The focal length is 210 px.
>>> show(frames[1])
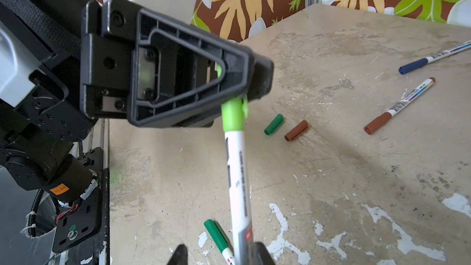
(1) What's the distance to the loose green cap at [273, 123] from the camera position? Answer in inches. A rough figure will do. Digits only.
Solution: 13
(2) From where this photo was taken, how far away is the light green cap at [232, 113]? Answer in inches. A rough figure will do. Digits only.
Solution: 4
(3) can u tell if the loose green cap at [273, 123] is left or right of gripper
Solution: right
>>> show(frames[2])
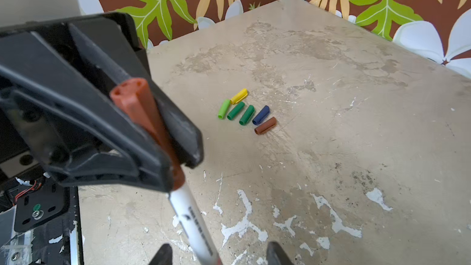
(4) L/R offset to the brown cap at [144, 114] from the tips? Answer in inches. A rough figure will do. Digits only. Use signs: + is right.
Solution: -1
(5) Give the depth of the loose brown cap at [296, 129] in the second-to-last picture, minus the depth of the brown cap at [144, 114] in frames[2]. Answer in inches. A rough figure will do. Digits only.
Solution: 10
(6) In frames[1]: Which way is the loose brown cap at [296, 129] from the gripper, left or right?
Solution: right
